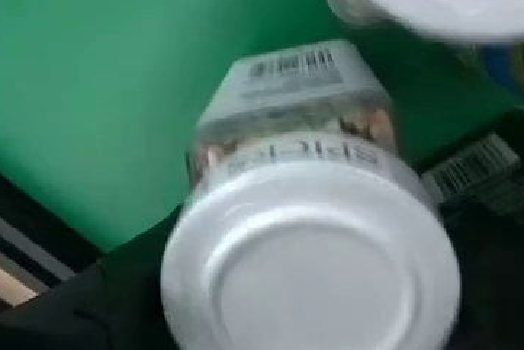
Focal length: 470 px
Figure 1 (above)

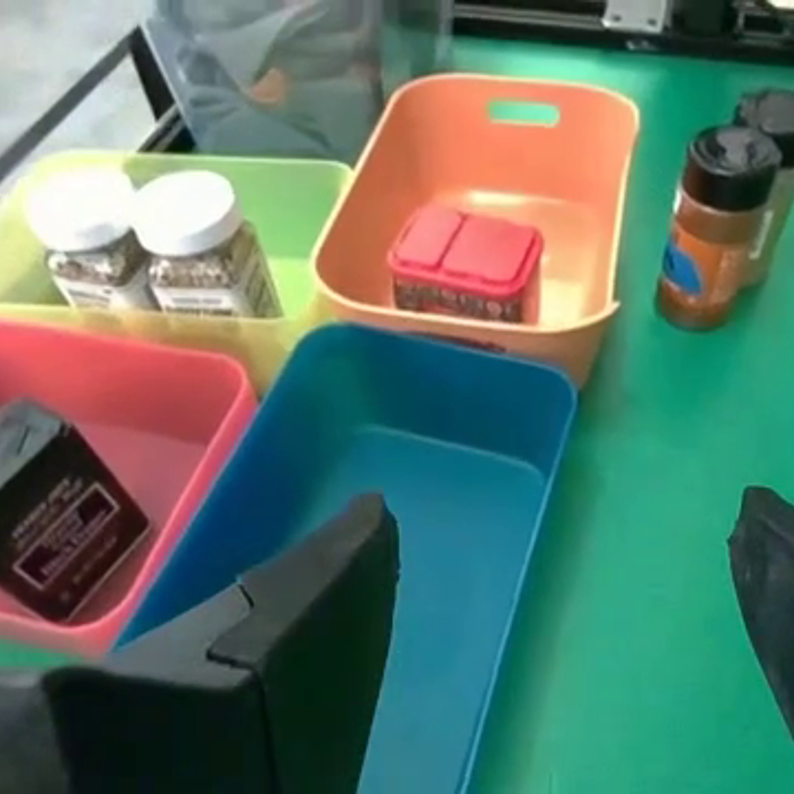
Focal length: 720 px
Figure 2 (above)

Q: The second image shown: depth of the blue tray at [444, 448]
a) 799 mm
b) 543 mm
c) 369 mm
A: c)
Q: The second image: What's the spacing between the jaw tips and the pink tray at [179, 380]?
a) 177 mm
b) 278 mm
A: b)
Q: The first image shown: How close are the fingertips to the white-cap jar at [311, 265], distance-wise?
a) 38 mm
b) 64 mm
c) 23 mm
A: a)
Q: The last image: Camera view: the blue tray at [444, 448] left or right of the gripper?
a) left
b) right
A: a)
